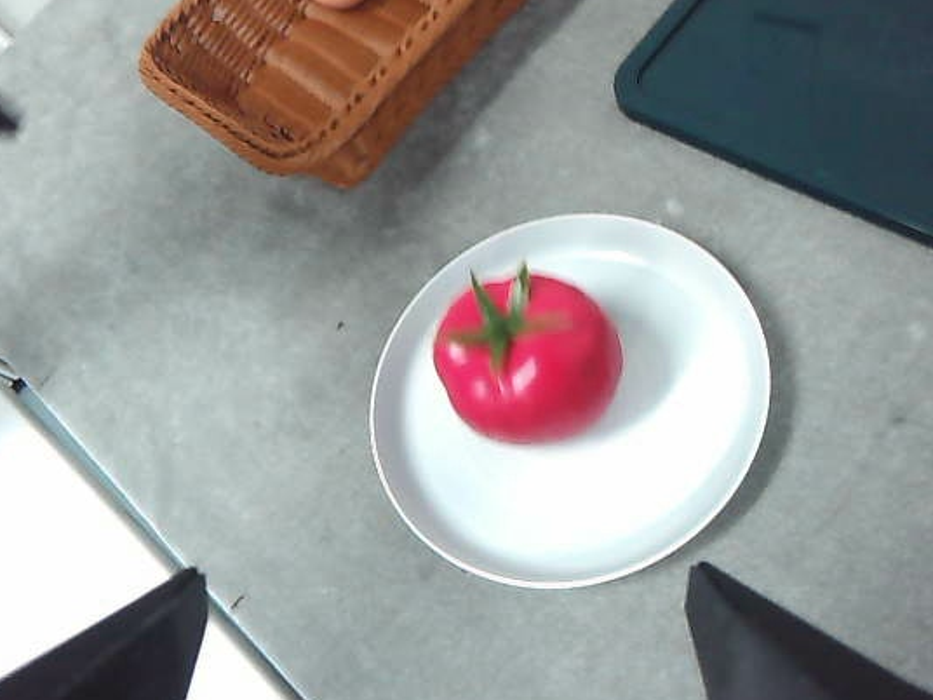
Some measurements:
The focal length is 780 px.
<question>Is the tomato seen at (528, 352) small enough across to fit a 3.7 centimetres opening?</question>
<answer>No</answer>
